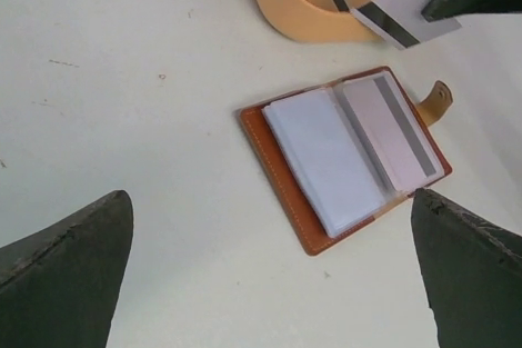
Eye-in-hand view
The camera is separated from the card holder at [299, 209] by 0.304 metres.
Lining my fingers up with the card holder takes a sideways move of 0.016 metres to the right.
